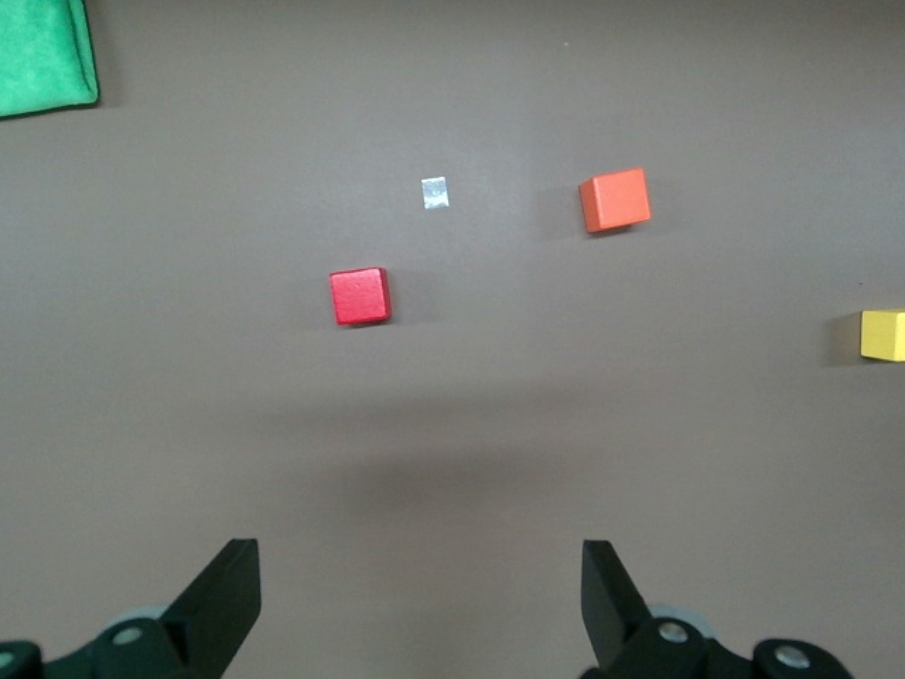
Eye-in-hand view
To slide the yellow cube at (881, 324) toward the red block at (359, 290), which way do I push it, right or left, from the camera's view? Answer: Left.
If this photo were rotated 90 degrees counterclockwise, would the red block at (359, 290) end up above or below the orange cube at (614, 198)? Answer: Below.
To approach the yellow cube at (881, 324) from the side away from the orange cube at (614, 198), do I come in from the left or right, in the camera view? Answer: Right.
